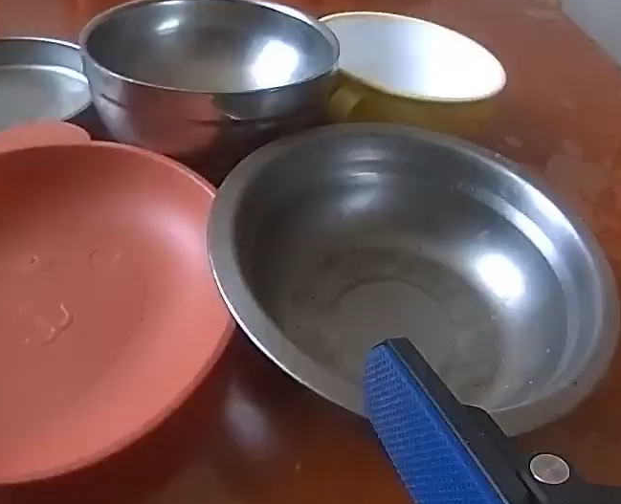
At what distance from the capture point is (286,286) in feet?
0.731

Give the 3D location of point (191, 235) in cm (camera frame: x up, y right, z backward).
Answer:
(0.6, -4.4, -21.8)

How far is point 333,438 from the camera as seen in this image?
0.617 feet

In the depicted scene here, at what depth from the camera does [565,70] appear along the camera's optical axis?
466mm

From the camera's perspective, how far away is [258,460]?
0.177 metres

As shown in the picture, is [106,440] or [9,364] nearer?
[106,440]

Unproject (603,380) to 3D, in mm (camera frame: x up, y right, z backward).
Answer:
(-55, 127, -224)

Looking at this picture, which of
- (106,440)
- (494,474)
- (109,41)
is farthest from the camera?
(109,41)

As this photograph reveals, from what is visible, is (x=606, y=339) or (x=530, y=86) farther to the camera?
(x=530, y=86)

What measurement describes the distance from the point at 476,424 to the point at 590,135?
0.353 meters

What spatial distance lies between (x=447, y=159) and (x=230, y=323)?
0.405 feet

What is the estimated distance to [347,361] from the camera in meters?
0.211

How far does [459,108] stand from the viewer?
0.900 feet

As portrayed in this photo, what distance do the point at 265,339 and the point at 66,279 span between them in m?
0.095

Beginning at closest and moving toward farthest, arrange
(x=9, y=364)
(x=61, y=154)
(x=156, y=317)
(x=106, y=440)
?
(x=106, y=440), (x=9, y=364), (x=156, y=317), (x=61, y=154)

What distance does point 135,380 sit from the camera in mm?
178

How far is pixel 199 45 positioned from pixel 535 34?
0.379 m

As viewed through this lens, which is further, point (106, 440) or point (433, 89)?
point (433, 89)

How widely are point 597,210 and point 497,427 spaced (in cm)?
26.2

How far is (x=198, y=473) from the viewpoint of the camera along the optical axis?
17.0 centimetres

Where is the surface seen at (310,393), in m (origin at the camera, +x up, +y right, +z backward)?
(-0.035, 0.001, -0.147)

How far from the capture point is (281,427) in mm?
187
